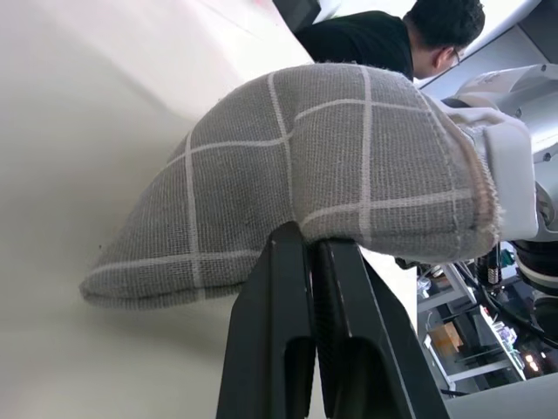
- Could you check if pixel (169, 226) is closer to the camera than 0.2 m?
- Yes.
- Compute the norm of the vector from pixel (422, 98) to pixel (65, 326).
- 0.132 m.
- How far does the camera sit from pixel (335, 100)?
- 0.106 m.
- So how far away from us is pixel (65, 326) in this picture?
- 0.108 m.
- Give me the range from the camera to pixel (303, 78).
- 0.120 m.
